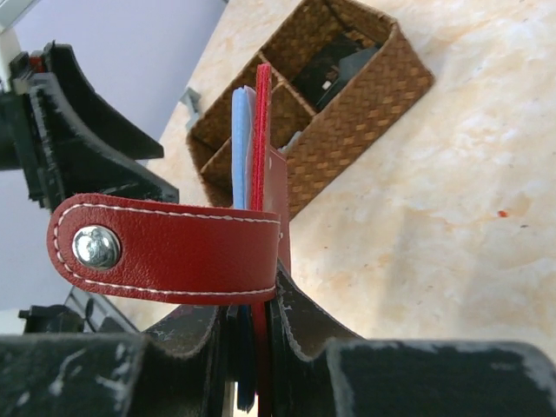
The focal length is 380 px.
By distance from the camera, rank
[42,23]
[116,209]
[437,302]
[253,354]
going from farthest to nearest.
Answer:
1. [42,23]
2. [437,302]
3. [253,354]
4. [116,209]

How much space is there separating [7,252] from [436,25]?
2.558ft

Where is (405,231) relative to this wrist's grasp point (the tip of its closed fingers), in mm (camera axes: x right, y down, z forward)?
(124, -1, 194)

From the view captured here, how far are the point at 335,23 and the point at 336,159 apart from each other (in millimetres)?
219

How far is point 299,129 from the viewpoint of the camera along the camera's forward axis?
0.475 metres

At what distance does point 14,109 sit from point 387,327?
1.036ft

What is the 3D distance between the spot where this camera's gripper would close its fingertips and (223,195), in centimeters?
33.3

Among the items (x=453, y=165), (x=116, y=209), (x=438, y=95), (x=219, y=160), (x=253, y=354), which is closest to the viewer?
(x=116, y=209)

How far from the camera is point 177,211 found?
72mm

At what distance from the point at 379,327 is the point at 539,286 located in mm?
121

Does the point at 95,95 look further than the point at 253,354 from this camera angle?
Yes

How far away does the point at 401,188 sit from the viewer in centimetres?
36.2

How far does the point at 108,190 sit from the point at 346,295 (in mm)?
227

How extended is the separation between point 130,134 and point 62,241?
29.8cm

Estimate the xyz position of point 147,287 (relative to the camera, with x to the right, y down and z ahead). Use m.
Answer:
(-0.025, 0.015, 0.071)

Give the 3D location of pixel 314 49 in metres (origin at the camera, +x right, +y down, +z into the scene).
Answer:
(0.050, -0.217, 0.517)

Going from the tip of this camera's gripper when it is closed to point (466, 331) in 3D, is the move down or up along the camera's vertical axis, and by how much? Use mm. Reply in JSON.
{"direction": "down", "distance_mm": 69}

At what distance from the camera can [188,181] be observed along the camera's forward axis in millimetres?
634

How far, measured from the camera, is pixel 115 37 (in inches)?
29.11

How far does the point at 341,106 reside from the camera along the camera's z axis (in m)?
0.359

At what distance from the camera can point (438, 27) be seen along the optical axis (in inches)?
16.30

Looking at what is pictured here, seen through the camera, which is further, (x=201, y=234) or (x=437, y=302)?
(x=437, y=302)

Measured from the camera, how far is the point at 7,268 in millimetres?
679

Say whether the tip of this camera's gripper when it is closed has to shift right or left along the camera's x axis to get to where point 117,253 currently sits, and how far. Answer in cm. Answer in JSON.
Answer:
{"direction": "left", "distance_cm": 2.0}

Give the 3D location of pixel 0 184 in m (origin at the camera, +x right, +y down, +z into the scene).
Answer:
(-0.501, -0.043, 0.652)

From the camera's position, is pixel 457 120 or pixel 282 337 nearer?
pixel 282 337

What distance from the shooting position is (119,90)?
0.763m
